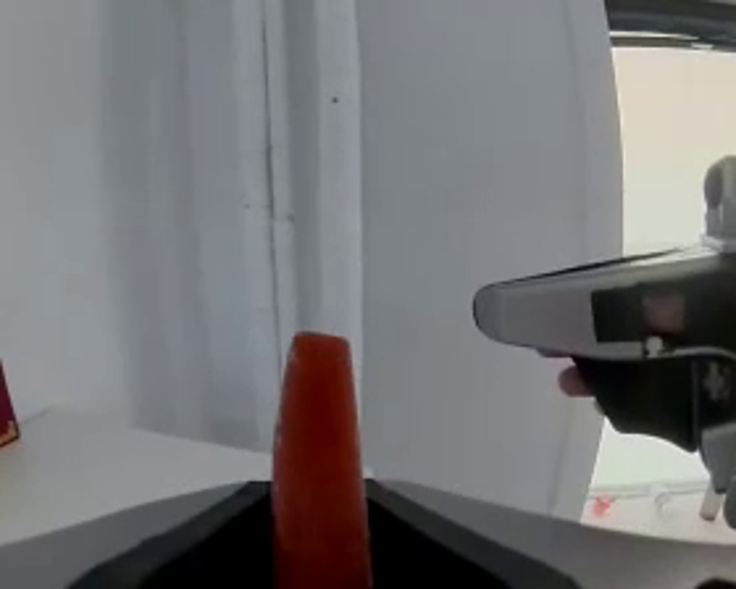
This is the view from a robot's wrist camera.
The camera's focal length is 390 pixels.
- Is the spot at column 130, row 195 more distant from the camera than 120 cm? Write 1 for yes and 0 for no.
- 0
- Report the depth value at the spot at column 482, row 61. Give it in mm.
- 857 mm
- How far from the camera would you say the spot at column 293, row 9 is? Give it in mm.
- 739 mm
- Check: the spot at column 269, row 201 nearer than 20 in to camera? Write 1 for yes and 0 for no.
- 0
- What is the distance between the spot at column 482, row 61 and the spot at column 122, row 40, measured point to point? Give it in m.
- 0.869 m
